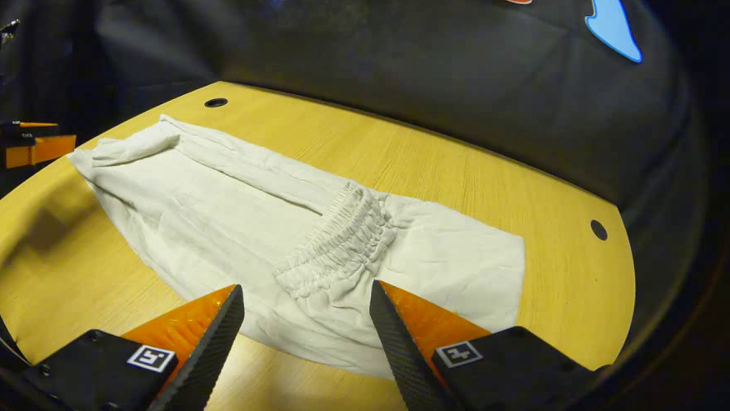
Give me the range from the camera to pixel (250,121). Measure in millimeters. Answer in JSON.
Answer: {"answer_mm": 465}
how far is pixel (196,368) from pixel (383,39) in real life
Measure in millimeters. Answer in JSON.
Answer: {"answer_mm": 552}
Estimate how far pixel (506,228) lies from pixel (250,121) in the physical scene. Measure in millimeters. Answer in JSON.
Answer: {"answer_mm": 498}
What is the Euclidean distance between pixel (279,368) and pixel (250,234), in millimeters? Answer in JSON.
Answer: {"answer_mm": 159}
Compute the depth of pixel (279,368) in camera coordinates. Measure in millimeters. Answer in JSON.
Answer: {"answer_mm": 173}
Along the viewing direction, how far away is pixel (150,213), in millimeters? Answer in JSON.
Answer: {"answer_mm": 244}
